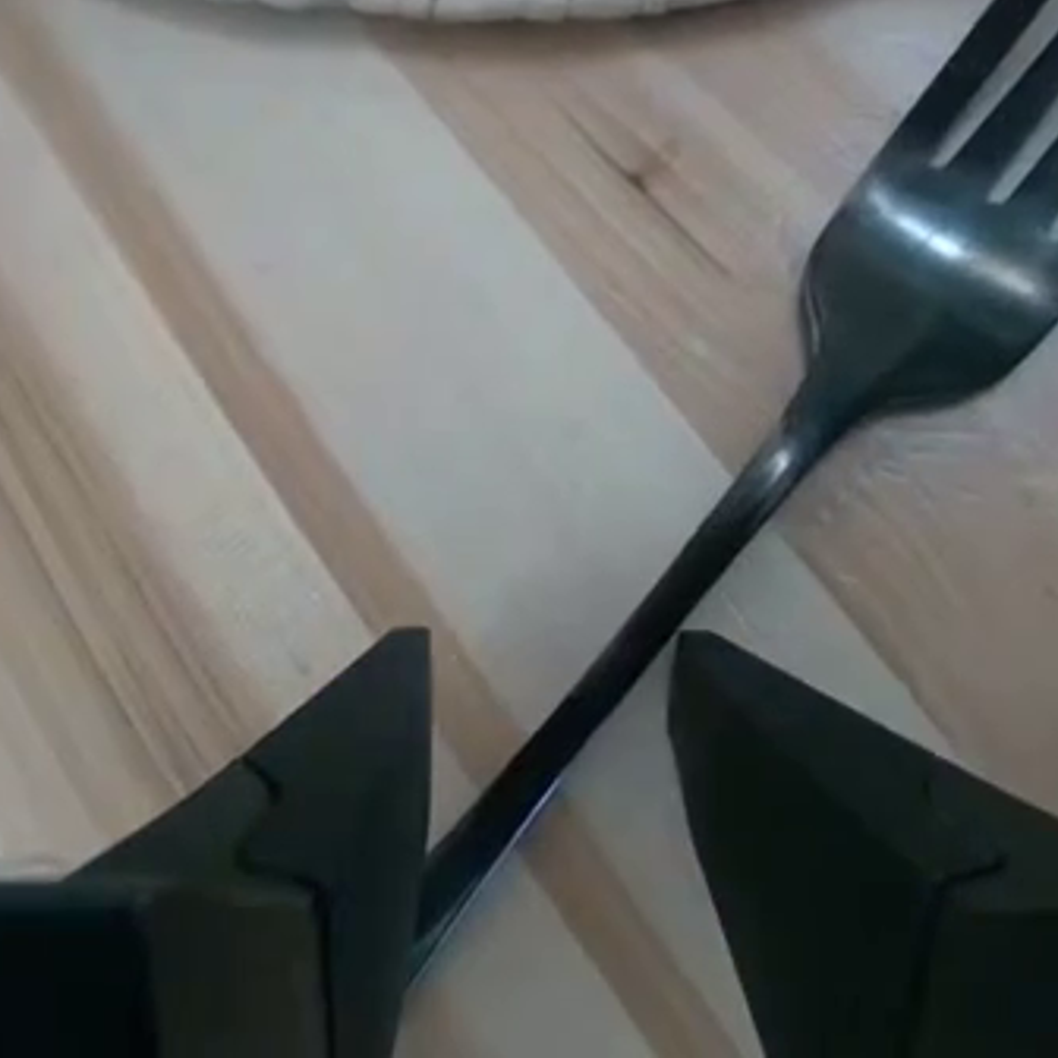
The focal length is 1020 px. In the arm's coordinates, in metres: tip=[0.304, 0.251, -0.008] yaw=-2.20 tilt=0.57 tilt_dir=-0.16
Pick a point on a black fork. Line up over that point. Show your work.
Black fork: pixel (930, 240)
Going straight down, the gripper lands at: (563, 668)
Offset right in the image ≈ 0.039 m
Offset up in the image ≈ 0.042 m
Image right, in the arm's axes = (cos(yaw), sin(yaw)) = (cos(-2.20), sin(-2.20)) = (-0.589, -0.808)
Image up, in the arm's axes = (-sin(yaw), cos(yaw)) = (0.808, -0.589)
Move = offset right · image right + offset up · image up = 0.039 · (-0.589, -0.808) + 0.042 · (0.808, -0.589) = (0.011, -0.056) m
New position = tip + move = (0.304, 0.251) + (0.011, -0.056) = (0.315, 0.195) m
Length of the move = √(0.011² + (-0.056)²) = 0.057 m
Lined up already (within 0.02 m)? 0.057 ≥ 0.02, so no
